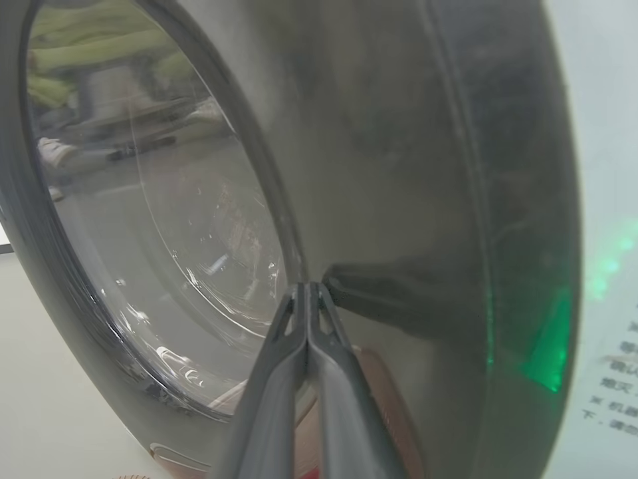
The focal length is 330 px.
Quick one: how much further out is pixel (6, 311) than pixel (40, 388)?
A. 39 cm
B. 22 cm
B
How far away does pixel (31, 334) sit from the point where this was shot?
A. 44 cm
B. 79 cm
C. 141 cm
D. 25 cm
B
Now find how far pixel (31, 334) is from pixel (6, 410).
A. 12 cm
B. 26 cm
B
